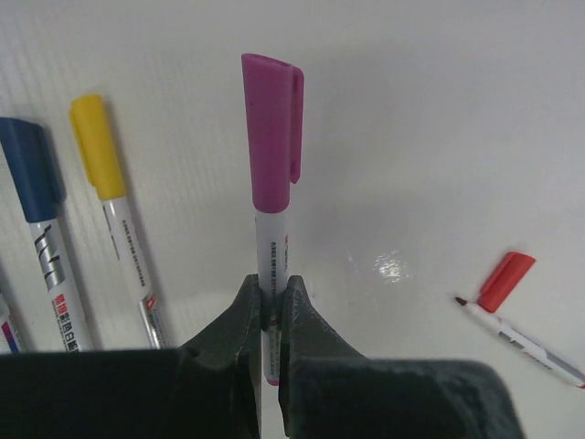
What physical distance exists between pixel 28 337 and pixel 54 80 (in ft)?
0.37

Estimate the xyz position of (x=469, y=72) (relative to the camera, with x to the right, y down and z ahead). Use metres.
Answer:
(0.092, -0.080, 0.189)

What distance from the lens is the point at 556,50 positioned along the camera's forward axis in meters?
0.20

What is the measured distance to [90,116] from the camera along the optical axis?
0.14 m

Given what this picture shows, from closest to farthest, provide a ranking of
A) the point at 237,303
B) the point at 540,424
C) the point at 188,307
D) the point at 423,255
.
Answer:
the point at 237,303, the point at 188,307, the point at 423,255, the point at 540,424

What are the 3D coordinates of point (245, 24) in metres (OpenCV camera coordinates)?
(-0.023, -0.088, 0.157)

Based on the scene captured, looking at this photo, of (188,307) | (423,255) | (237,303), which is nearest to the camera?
(237,303)

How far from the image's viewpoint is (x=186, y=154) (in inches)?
6.30

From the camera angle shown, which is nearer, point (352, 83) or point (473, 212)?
point (352, 83)

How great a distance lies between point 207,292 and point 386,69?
142 millimetres

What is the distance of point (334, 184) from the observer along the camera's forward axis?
18.0 centimetres

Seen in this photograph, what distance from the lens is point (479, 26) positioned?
0.609ft

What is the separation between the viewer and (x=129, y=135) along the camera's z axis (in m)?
0.15

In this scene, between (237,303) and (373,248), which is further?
(373,248)

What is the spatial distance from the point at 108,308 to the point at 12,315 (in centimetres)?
3.8

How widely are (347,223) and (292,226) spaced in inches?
1.16

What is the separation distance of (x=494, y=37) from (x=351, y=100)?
0.09 m

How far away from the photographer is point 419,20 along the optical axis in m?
0.18

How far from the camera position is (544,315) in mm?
234

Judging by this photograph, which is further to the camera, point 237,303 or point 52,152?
point 52,152

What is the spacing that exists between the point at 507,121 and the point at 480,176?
0.04 m

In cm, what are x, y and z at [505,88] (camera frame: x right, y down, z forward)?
(11.6, -7.5, 19.6)

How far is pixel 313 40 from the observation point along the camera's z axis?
165mm
